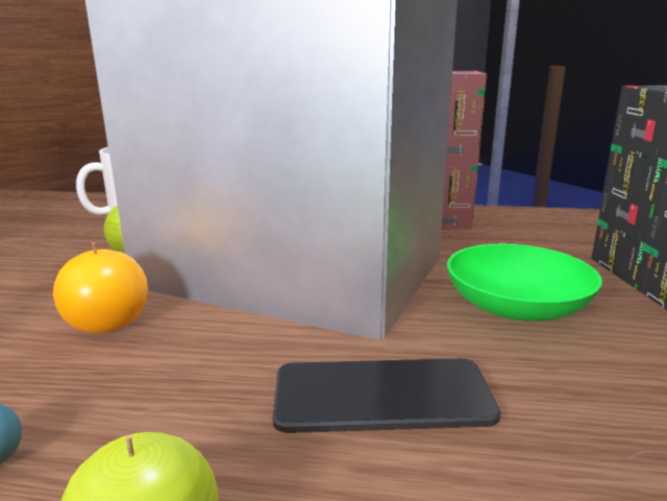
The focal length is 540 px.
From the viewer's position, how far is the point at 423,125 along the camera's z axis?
1.633ft

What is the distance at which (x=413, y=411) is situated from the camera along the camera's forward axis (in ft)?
1.216

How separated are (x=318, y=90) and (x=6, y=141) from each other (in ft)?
3.170

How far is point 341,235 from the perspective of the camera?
45.6 cm

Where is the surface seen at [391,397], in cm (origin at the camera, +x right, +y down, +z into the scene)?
(4.2, 10.5, 38.6)

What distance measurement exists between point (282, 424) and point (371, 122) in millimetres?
228

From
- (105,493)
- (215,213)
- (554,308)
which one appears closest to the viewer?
(105,493)

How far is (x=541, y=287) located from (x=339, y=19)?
0.339 metres

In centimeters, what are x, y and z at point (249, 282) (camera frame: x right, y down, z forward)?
(-7.9, 3.0, 51.3)

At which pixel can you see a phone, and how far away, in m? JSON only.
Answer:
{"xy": [383, 396], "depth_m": 0.387}

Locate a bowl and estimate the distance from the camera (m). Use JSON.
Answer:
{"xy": [523, 281], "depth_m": 0.572}

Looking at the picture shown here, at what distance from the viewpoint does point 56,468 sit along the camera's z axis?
1.102ft

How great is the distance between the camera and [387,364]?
1.393 feet

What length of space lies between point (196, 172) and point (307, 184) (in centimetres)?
11.4

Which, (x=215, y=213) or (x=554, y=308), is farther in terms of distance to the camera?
(x=215, y=213)

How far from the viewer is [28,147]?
1.142 m

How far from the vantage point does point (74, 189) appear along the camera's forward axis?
1.215 meters

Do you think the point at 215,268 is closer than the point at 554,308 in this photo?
No

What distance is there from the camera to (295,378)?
0.409 m
